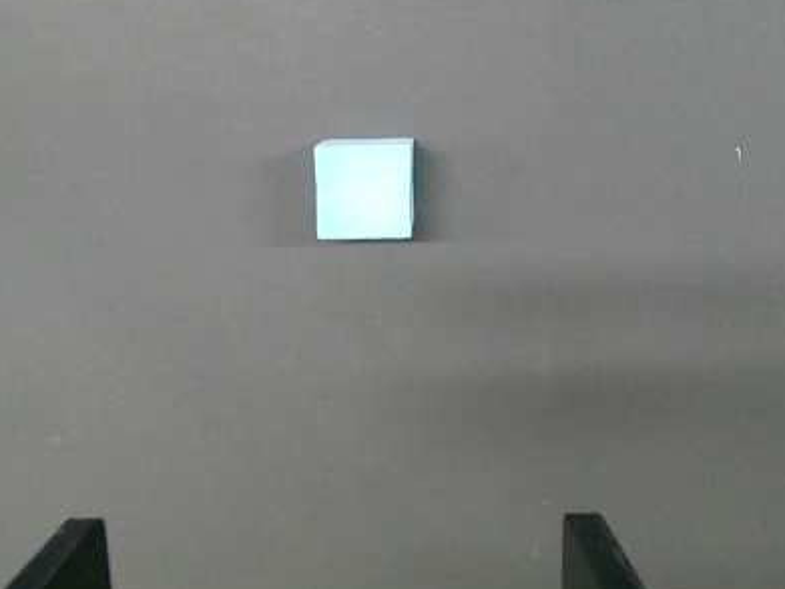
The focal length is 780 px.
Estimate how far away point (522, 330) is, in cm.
56.6
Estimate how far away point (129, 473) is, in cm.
60.9
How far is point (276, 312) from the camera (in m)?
0.572
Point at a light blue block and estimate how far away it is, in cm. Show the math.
Location: (362, 173)
Endpoints: (364, 139), (364, 238)
Apparent size = 238 − 139 = 99 px
True size ≈ 6.3 cm
Depth = focal length × true size ÷ apparent size = 780 × 6.3 ÷ 99 = 49.6 cm
